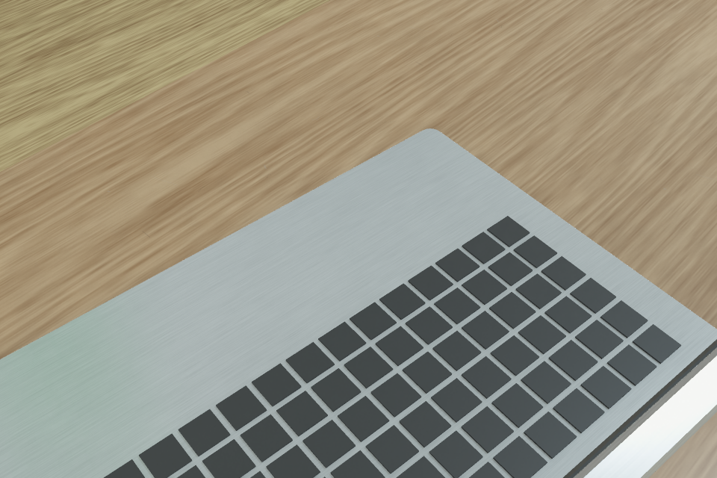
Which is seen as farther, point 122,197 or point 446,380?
point 122,197

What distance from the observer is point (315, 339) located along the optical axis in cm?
38.3

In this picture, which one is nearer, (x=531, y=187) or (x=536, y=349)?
(x=536, y=349)

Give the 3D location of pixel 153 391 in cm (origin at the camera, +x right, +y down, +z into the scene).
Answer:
(-9.1, 6.8, 36.2)

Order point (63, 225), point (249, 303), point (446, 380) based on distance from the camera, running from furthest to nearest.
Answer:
point (63, 225), point (249, 303), point (446, 380)

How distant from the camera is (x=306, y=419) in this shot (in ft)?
1.155

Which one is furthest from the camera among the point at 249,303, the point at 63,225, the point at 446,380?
the point at 63,225

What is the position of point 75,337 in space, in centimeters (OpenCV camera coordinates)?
(-13.3, 4.6, 38.2)

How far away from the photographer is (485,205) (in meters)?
0.447

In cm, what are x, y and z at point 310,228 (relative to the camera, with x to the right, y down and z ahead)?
(-2.6, -0.6, 43.3)

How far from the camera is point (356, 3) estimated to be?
614 mm

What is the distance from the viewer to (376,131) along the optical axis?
509mm

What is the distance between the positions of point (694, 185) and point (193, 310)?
29.8 centimetres

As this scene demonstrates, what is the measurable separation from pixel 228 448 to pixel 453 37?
0.357 meters

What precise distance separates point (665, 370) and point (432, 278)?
0.384ft

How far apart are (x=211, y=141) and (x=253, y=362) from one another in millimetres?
177

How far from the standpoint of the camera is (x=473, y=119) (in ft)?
1.701

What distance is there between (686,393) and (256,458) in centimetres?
22.7

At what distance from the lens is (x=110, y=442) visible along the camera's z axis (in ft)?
1.129

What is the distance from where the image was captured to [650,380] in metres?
0.370

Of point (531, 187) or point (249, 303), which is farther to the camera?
point (531, 187)

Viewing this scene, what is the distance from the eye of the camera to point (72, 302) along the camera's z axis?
411mm

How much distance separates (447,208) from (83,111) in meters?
1.239
